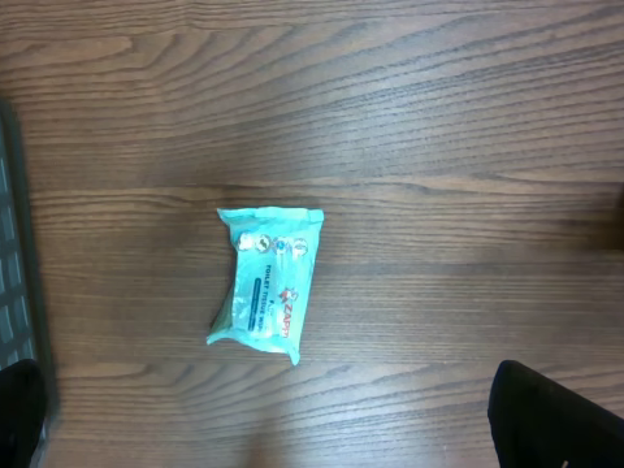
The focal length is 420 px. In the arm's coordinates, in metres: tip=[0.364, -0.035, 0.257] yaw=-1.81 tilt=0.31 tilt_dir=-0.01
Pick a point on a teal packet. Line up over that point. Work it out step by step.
Teal packet: at (274, 233)
Going straight down, the gripper lands at: (282, 228)
Gap right in the picture: about -0.006 m
Gap up in the picture: about -0.004 m
Picture right, in the arm's axes = (cos(yaw), sin(yaw)) = (cos(-1.81), sin(-1.81)) = (-0.237, -0.972)
Picture up, in the arm's axes = (-sin(yaw), cos(yaw)) = (0.972, -0.237)
Move = gap right * picture right + gap up * picture up = -0.006 * (-0.237, -0.972) + (-0.004) * (0.972, -0.237) = (-0.002, 0.007) m
Goal = tip + move = (0.364, -0.035) + (-0.002, 0.007) = (0.362, -0.028) m
Length of the move = sqrt((-0.002)^2 + 0.007^2) = 0.007 m
Lined up before moving (within 0.02 m)? 0.007 < 0.02, so yes
